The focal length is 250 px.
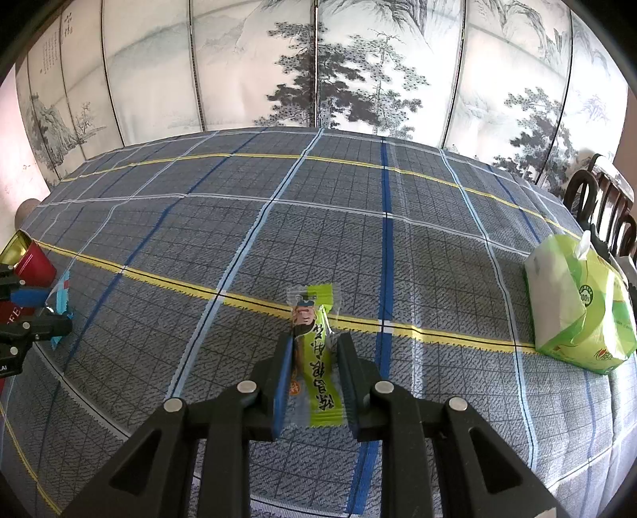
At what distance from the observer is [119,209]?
0.745 feet

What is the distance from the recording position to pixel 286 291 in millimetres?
153

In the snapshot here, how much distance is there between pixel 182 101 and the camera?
717 mm

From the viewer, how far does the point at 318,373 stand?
0.105 metres

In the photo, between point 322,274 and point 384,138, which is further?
point 384,138

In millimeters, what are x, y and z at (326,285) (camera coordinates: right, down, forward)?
(7, 6, 137)

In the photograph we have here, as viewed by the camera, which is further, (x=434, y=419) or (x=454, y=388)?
(x=454, y=388)

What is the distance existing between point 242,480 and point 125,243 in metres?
0.233

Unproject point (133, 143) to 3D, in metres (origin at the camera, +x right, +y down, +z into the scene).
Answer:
(-0.897, -0.659, 0.834)

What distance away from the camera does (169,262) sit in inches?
6.61

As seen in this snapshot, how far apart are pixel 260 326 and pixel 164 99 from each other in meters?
1.138

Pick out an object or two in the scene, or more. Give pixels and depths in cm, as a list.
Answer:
- green snack stick (319, 359): 10.7 cm
- painted folding screen (319, 72): 59.4 cm

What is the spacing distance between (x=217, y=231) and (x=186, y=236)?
0.030 metres

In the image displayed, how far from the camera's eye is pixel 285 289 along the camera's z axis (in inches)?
6.05

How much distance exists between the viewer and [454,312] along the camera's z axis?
0.464 feet

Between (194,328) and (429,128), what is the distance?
3.130ft

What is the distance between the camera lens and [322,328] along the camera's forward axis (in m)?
0.116

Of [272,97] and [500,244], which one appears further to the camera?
[272,97]
